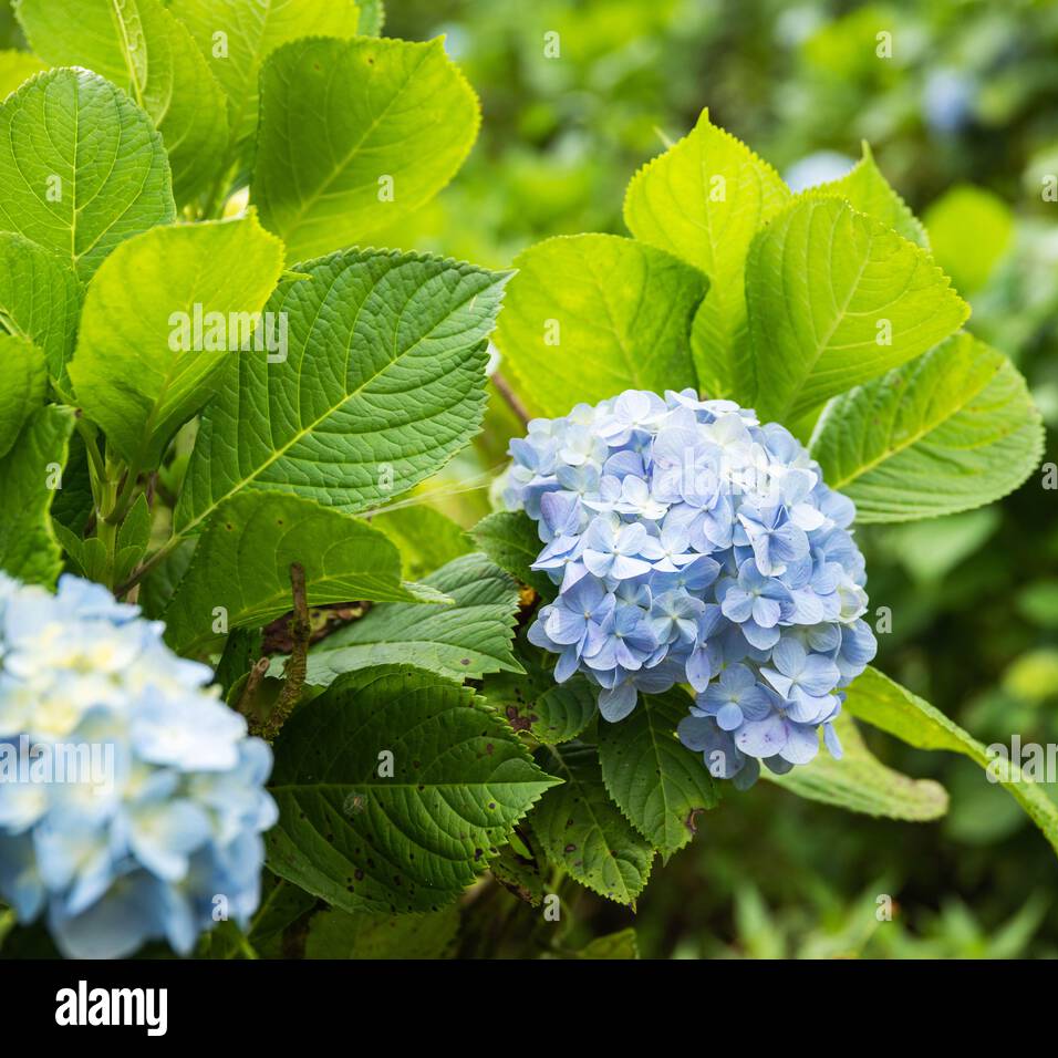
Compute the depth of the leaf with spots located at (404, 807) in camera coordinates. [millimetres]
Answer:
Looks like 767 mm.
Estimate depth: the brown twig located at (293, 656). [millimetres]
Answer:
736 mm from the camera.
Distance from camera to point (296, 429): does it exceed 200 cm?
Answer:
No.
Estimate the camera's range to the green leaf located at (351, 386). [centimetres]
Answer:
79.0 cm or so.
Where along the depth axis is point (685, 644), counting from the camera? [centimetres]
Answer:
The depth is 77.9 cm.
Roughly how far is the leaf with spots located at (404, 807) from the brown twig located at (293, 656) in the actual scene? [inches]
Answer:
About 2.9 in.
